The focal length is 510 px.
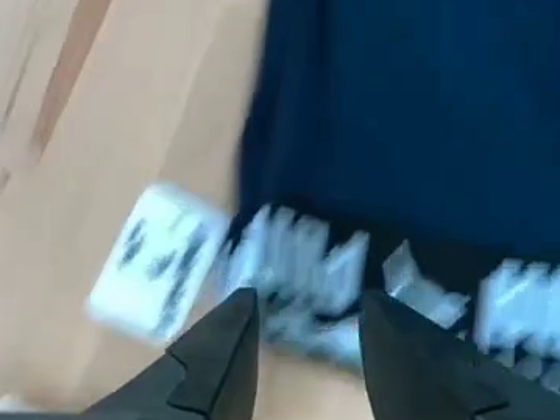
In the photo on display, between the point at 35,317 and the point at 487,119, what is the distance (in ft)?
0.651

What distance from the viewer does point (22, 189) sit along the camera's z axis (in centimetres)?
19.1

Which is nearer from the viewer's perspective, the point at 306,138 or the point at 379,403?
the point at 379,403

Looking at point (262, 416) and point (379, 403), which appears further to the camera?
point (262, 416)

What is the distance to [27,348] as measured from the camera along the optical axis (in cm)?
17.8

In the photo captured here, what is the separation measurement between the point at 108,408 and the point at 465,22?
0.223 meters

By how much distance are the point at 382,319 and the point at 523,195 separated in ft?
0.509

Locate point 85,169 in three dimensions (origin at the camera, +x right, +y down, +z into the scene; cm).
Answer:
(-7.6, -1.6, 19.6)

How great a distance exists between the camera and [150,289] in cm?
18.9

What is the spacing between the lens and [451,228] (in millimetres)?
208

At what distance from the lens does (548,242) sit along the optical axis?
0.697ft

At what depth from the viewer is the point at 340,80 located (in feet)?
0.703

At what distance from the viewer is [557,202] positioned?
21.7 cm

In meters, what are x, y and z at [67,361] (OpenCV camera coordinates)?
(-0.077, 0.055, 0.179)

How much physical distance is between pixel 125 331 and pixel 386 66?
0.151 m

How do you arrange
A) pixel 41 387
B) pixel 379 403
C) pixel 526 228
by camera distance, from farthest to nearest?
pixel 526 228 > pixel 41 387 > pixel 379 403

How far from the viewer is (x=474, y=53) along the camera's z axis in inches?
8.81

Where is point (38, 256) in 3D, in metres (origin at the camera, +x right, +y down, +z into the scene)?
(-0.090, 0.018, 0.186)

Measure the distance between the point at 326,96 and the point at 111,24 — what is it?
9.5 cm

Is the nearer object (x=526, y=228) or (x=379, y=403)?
(x=379, y=403)

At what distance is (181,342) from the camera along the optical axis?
76 millimetres

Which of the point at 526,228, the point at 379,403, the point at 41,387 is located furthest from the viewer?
the point at 526,228
